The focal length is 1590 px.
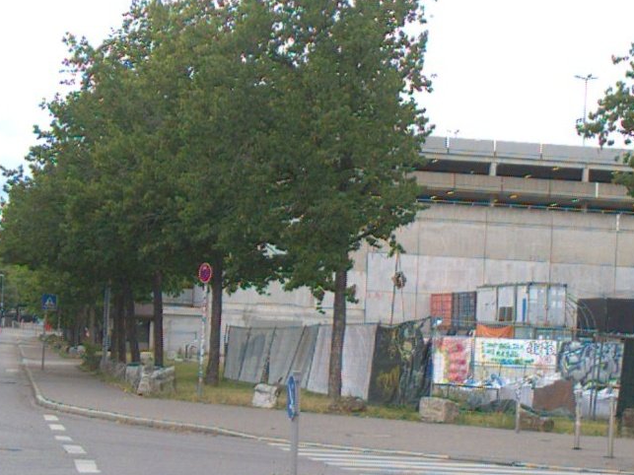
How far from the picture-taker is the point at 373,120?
3595cm

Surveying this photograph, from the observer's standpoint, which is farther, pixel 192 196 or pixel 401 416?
pixel 192 196

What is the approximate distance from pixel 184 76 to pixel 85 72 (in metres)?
8.38

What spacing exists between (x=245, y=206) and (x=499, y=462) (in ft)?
48.8

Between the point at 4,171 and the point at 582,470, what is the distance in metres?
34.4

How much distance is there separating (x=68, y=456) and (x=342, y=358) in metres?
18.0

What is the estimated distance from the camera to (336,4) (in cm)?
3545

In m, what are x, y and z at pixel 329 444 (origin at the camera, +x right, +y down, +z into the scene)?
(0.20, 3.11, 24.93)

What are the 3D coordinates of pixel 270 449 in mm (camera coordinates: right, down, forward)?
(-686, 2963, 23142)

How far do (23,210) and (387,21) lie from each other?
1952 centimetres

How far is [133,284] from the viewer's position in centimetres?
6029

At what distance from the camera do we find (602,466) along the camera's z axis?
22748 mm

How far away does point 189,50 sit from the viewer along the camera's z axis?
4306 cm

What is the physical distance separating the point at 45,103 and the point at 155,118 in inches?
177

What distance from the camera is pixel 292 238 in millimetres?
39016

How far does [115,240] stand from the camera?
166 feet

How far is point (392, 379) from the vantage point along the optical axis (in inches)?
1417

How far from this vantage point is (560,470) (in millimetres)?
22040

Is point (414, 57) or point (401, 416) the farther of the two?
point (414, 57)

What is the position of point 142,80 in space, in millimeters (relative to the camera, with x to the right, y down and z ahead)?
(-4685, -4026, 42795)
